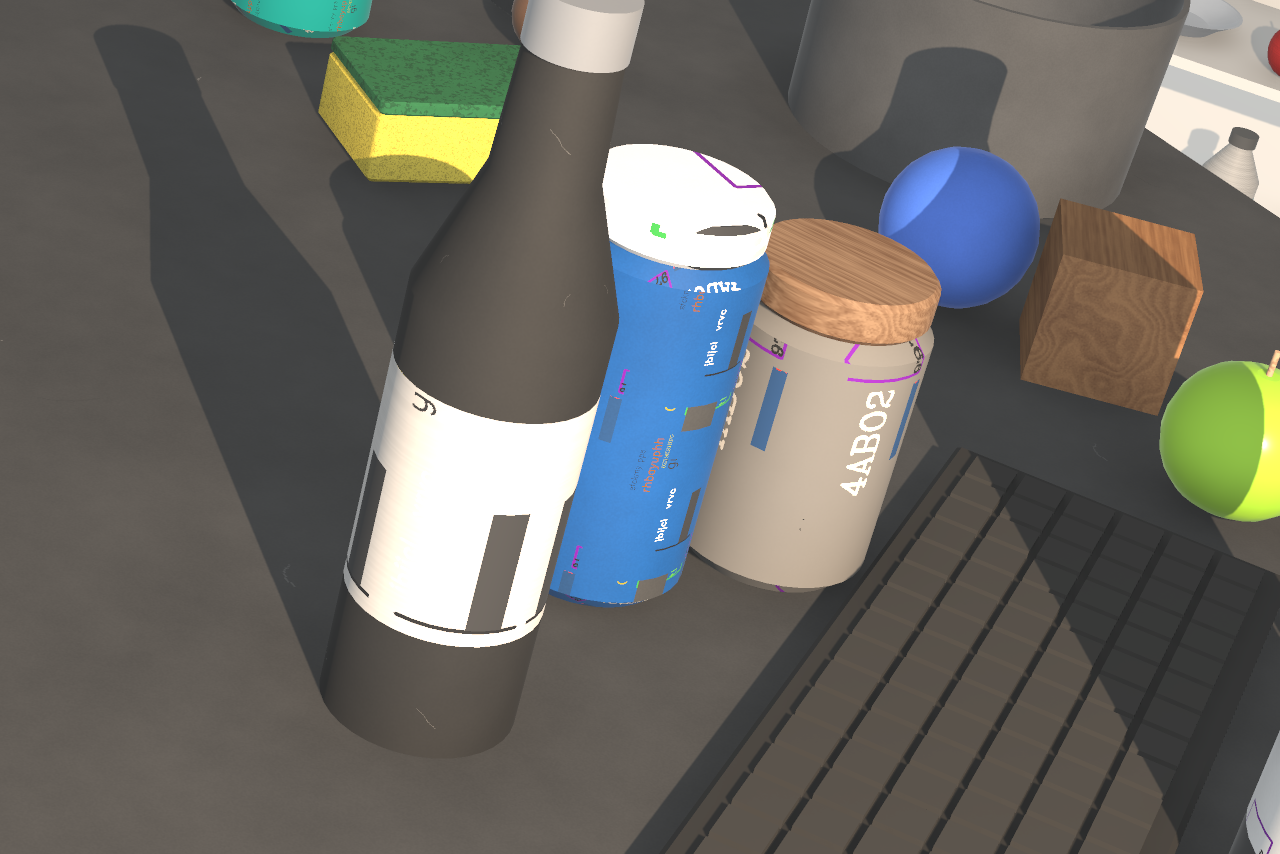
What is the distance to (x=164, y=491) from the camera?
0.938 m

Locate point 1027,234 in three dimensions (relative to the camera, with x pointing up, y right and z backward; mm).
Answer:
(78, 158, -1176)

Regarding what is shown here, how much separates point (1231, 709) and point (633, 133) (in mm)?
452

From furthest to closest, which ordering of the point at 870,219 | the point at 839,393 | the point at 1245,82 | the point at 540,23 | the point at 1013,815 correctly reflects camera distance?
the point at 1245,82
the point at 870,219
the point at 839,393
the point at 1013,815
the point at 540,23

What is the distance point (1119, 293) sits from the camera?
1.142 meters

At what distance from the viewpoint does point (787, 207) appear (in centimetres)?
125.9

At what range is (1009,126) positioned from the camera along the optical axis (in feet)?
4.219

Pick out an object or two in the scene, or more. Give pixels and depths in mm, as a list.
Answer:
- sponge (416, 105): 1168 mm
- bottle (487, 410): 789 mm

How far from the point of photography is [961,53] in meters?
1.273

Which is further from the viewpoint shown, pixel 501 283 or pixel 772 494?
pixel 772 494

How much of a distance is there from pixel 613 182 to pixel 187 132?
348 mm

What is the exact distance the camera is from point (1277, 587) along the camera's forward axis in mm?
1031

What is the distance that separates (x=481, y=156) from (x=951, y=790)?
1.403ft

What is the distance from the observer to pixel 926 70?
128.2 centimetres

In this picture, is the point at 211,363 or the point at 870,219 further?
the point at 870,219

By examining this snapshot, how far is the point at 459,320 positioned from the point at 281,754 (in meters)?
0.143

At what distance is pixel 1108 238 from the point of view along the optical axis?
1162 millimetres

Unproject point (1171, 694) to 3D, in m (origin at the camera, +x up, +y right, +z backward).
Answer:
(-0.087, 0.174, -0.943)
